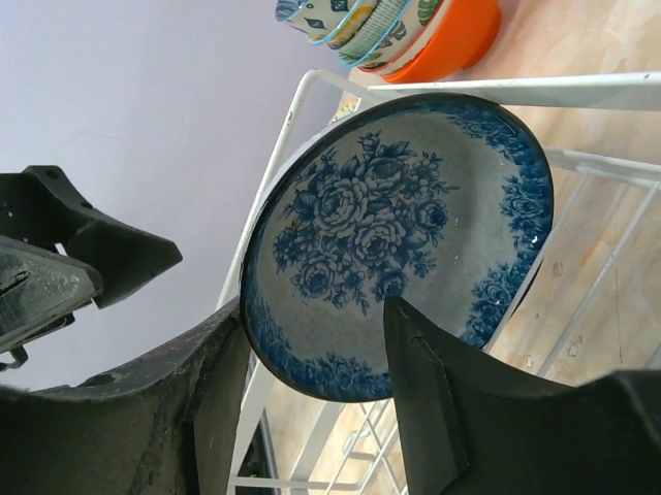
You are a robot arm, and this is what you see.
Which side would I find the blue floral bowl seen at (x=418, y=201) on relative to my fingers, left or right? Right
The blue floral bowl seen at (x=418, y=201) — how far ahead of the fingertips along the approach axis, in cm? Approx. 3.6 cm
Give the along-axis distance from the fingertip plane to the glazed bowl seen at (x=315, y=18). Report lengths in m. Approx. 0.194 m
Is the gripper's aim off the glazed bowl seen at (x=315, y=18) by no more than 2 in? Yes
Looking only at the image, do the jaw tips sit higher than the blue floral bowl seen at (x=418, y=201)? No
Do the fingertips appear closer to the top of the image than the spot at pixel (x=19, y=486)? Yes
